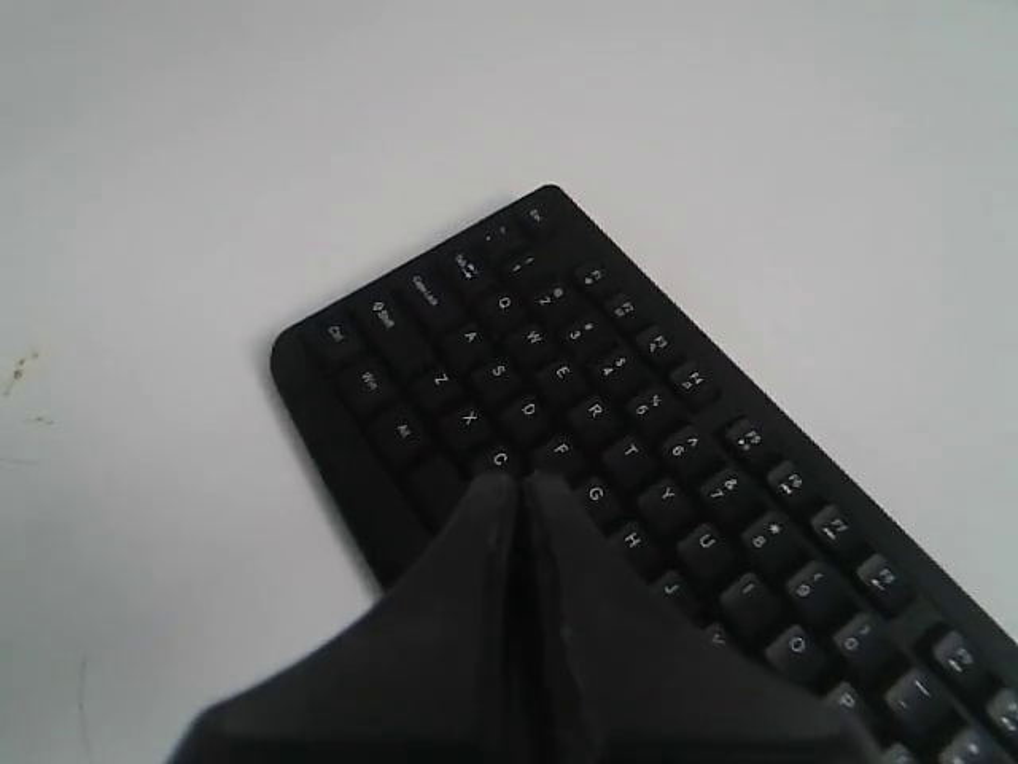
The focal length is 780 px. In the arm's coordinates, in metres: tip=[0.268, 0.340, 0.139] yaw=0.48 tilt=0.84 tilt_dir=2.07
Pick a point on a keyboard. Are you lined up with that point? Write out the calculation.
Keyboard: at (520, 349)
Spot straight below the gripper: (509, 674)
Offset right in the picture: about 0.002 m
Offset up in the picture: about 0.110 m
Picture right, in the arm's axes = (cos(yaw), sin(yaw)) = (cos(0.48), sin(0.48)) = (0.887, 0.462)
Picture up, in the arm's axes = (-sin(yaw), cos(yaw)) = (-0.462, 0.887)
Move = offset right * picture right + offset up * picture up = 0.002 * (0.887, 0.462) + 0.110 * (-0.462, 0.887) = (-0.049, 0.098) m
Target = tip + move = (0.268, 0.340) + (-0.049, 0.098) = (0.219, 0.438) m
Length of the move = sqrt((-0.049)^2 + 0.098^2) = 0.110 m
Lined up (within 0.02 m)? 0.110 >= 0.02, so no
